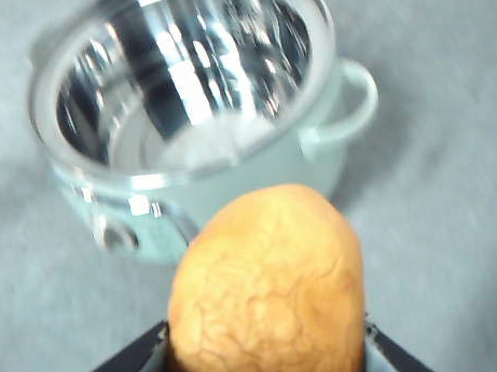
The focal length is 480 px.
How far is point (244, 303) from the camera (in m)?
0.10
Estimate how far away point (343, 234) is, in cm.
11.4
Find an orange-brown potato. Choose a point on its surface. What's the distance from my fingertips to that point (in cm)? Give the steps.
Where the fingertips would meet: at (274, 355), depth ≈ 12.3 cm
Orange-brown potato: at (267, 304), depth ≈ 10.0 cm
Forward = object depth - fingertip depth = 10.0 - 12.3 = -2.3 cm
Right of the fingertips ≈ -0.2 cm
Down from the fingertips ≈ -1.6 cm
Straight-line distance = √(forward² + right² + down²) = √((-2.3)² + (-0.2)² + (-1.6)²) = 2.8 cm
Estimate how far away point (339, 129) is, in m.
0.33
